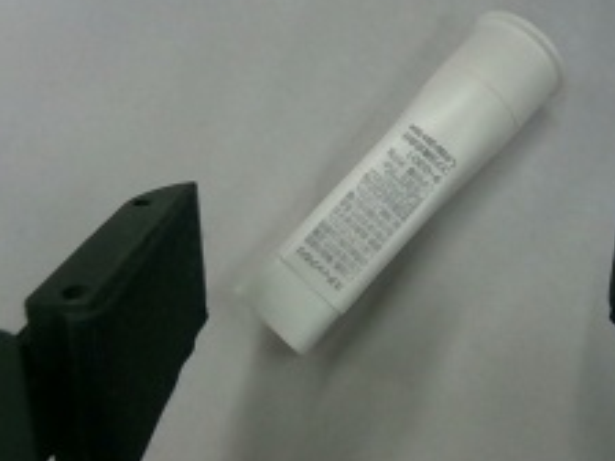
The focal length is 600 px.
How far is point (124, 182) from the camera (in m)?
0.156
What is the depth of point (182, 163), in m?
0.158
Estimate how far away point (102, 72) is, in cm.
16.6
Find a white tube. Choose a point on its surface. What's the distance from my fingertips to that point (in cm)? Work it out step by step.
Where the fingertips would meet: pixel (410, 215), depth ≈ 11.4 cm
White tube: pixel (410, 176), depth ≈ 13.5 cm
Ahead = object depth - fingertip depth = 13.5 - 11.4 = 2.1 cm
Right of the fingertips ≈ 0.2 cm
Down from the fingertips ≈ -0.7 cm
Straight-line distance = sqrt(ahead^2 + right^2 + down^2) = sqrt(2.1^2 + 0.2^2 + (-0.7)^2) = 2.2 cm
